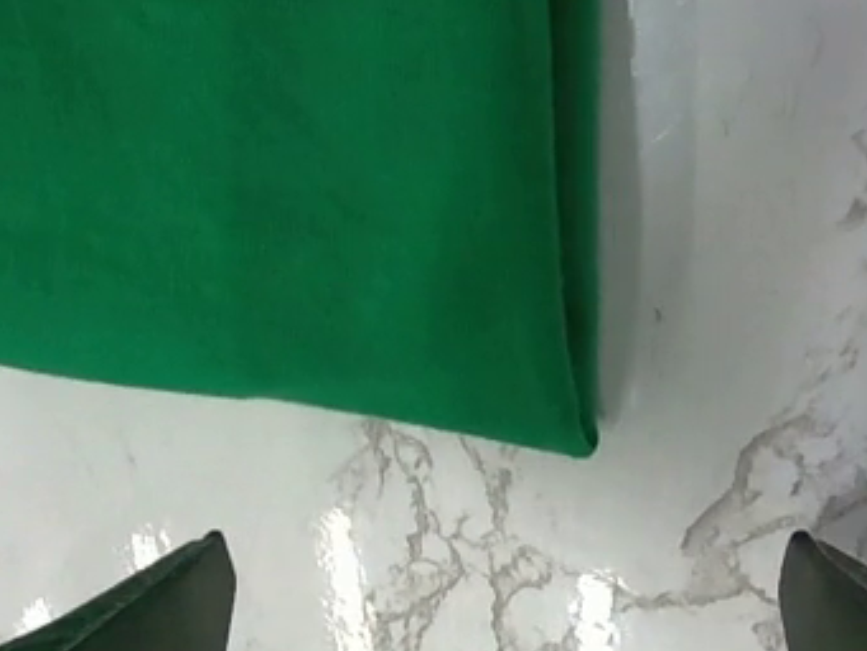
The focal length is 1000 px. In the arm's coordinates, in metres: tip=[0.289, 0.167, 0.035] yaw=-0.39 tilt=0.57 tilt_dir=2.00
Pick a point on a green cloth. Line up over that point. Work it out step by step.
Green cloth: at (151, 100)
Spot straight below the gripper: (566, 487)
Offset right in the picture ~ -0.059 m
Offset up in the picture ~ 0.063 m
Picture right, in the arm's axes = (cos(yaw), sin(yaw)) = (cos(-0.39), sin(-0.39)) = (0.925, -0.380)
Picture up, in the arm's axes = (-sin(yaw), cos(yaw)) = (0.380, 0.925)
Move = offset right * picture right + offset up * picture up = -0.059 * (0.925, -0.380) + 0.063 * (0.380, 0.925) = (-0.031, 0.081) m
Goal = tip + move = (0.289, 0.167) + (-0.031, 0.081) = (0.258, 0.248) m
Length of the move = sqrt((-0.031)**2 + 0.081**2) = 0.087 m
Already lined up (within 0.02 m)? 0.087 >= 0.02, so no
